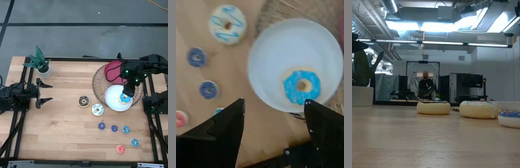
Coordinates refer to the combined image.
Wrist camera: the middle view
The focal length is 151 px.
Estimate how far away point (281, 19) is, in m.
0.322
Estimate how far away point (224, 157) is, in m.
0.067
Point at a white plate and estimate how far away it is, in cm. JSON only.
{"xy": [271, 55], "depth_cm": 33.3}
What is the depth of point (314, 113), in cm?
8.8
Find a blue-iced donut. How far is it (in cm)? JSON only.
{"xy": [301, 87], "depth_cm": 31.6}
